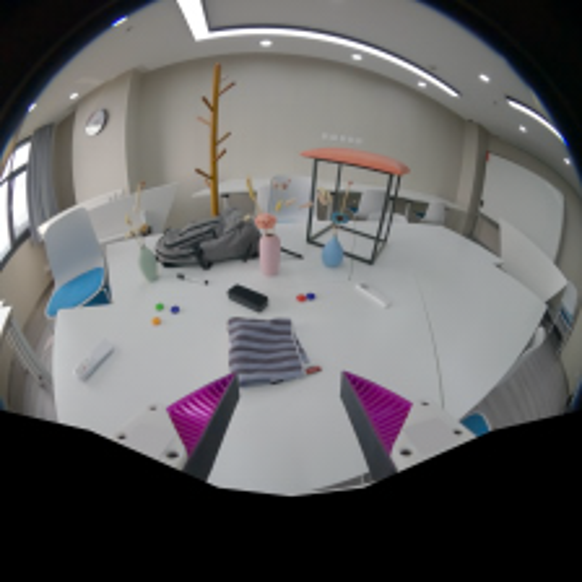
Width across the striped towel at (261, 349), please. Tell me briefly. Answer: The span of the striped towel at (261, 349) from edge to edge is 17.6 centimeters.
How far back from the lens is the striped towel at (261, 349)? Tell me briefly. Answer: The striped towel at (261, 349) is at a depth of 52.9 centimeters.
